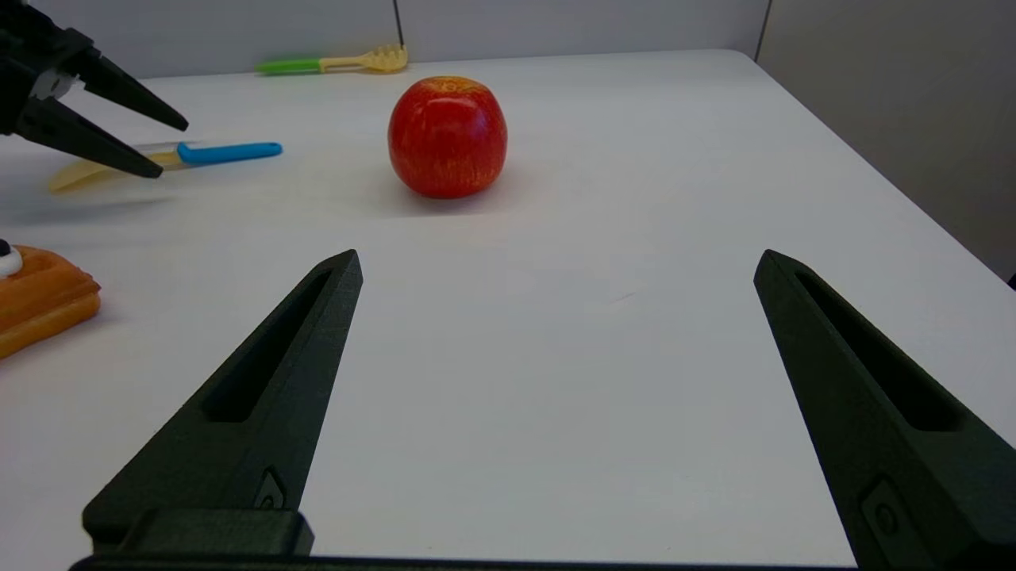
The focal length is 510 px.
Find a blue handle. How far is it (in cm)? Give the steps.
Pixel: (209, 155)
Endpoints: (178, 153), (278, 154)
Apparent size = √((278 − 178)² + (154 − 153)²) = 100 px
Actual size ≈ 7.9 cm
Depth = focal length × actual size ÷ apparent size = 510 × 7.9 ÷ 100 = 40.3 cm
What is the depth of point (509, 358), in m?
0.263
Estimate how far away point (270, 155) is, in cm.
43.8
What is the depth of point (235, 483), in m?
0.070
